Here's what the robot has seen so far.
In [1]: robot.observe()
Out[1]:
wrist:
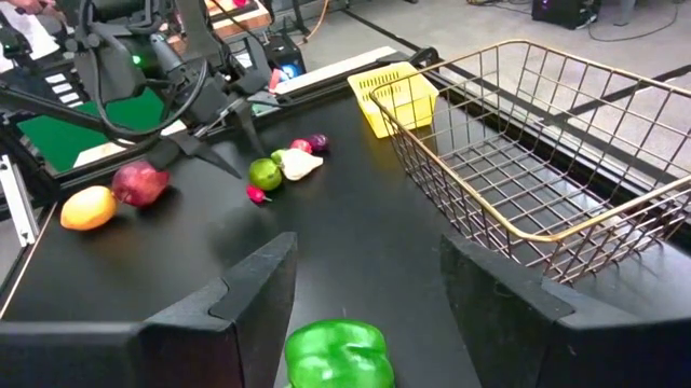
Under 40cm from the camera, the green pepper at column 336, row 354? yes
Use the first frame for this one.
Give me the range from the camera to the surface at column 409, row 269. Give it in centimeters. 36.7cm
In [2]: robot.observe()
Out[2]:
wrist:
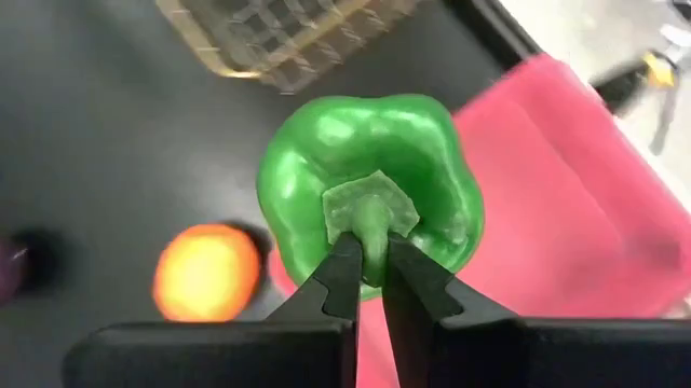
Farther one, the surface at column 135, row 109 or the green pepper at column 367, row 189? the surface at column 135, row 109
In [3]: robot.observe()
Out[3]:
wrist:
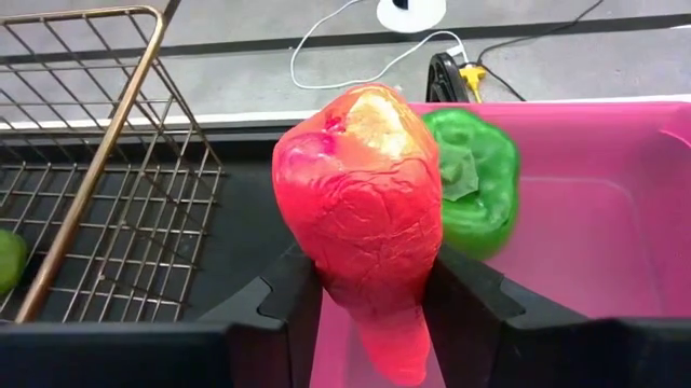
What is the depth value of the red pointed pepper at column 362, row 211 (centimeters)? 7.4cm
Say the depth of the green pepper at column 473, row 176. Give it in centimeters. 16.2cm
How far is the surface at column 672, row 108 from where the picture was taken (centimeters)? 17.6cm
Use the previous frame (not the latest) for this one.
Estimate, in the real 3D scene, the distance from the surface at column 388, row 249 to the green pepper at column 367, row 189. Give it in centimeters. 2.4cm
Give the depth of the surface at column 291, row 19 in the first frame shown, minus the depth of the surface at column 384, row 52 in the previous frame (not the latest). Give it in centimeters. 340.5cm
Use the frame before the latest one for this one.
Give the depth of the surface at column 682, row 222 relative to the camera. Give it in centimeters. 24.1cm
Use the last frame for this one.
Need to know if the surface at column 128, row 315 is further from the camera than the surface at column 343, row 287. yes
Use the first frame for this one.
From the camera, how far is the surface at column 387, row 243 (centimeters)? 40.0cm
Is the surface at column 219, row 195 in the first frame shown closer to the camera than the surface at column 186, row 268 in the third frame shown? no
